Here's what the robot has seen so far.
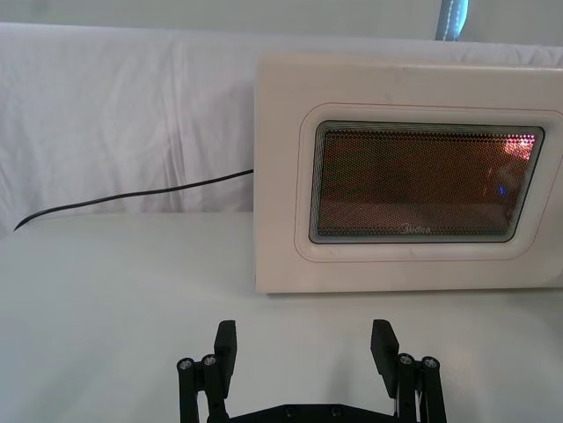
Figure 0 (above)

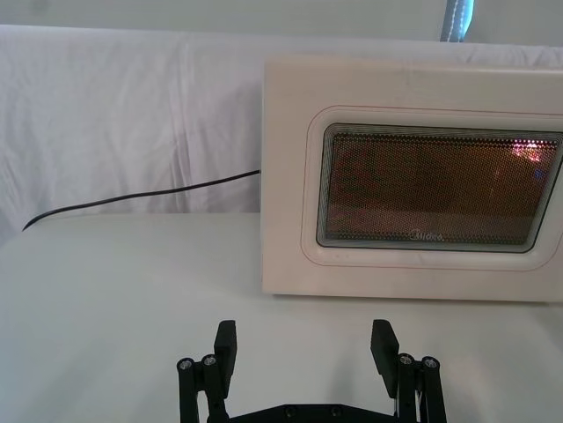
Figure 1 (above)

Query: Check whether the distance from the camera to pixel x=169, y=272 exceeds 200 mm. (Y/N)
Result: Y
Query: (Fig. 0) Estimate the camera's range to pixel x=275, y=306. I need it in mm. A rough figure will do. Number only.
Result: 393
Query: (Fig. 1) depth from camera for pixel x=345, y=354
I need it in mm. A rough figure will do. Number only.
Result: 333
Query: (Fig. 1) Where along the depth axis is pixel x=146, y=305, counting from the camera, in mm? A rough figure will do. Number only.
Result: 397
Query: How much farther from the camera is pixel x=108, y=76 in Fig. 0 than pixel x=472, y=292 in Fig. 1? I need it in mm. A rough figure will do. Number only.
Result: 198
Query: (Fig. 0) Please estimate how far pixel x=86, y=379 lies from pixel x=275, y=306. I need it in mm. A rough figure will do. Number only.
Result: 191
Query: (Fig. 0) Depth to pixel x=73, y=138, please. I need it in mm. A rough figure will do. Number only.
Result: 621
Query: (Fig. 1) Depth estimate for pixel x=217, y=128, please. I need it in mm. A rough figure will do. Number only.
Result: 648
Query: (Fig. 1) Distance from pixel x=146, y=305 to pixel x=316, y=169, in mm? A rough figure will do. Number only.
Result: 247
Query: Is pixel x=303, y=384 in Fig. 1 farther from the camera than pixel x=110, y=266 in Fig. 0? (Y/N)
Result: N
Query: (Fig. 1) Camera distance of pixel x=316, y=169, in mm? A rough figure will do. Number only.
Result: 326
